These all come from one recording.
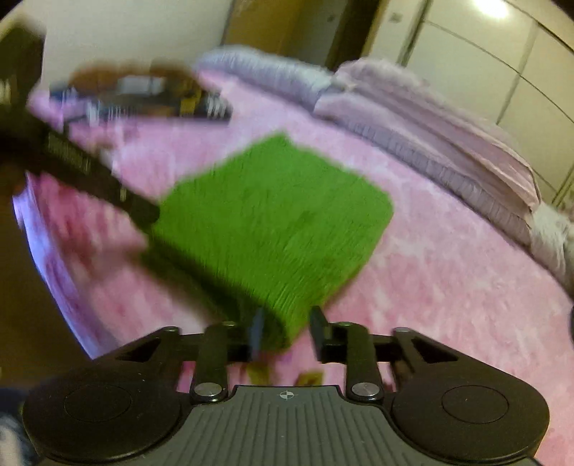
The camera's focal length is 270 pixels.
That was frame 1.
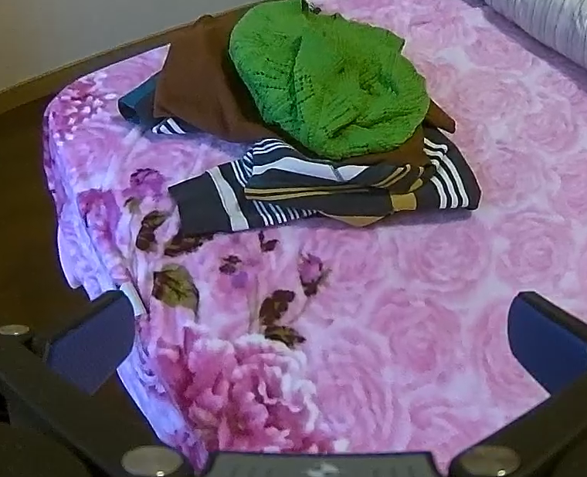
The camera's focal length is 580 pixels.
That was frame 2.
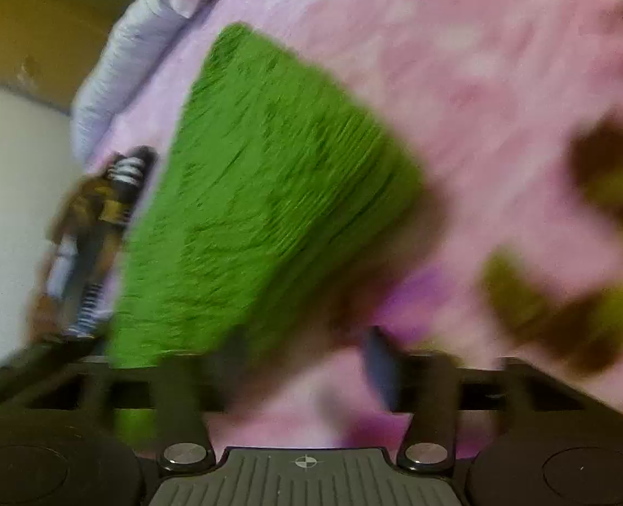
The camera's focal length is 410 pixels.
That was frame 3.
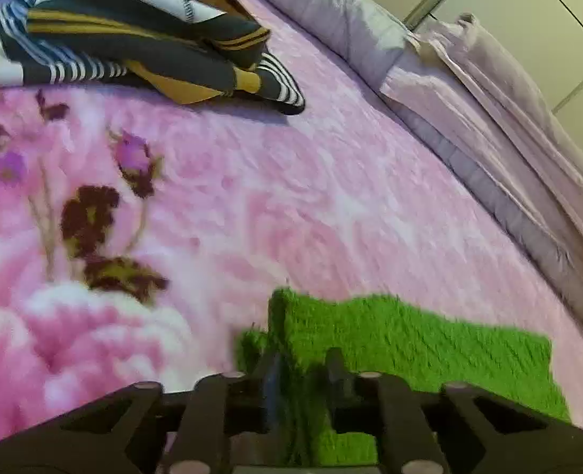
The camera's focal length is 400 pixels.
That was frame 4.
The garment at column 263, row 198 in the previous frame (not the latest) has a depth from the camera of 16.5 centimetres.
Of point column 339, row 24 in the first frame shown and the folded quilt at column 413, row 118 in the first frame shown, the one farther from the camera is point column 339, row 24 in the first frame shown.
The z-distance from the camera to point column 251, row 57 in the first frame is 82.8 centimetres.
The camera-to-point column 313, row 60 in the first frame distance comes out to 292.4 centimetres.
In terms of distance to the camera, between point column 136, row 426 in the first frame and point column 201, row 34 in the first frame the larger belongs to point column 201, row 34 in the first frame.
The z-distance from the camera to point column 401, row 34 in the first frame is 149.9 centimetres.
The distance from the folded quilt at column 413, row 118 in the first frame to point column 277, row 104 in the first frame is 43.4 centimetres.
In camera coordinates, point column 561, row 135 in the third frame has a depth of 13.1 centimetres.
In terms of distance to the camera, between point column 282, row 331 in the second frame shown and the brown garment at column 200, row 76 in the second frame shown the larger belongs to the brown garment at column 200, row 76 in the second frame shown.
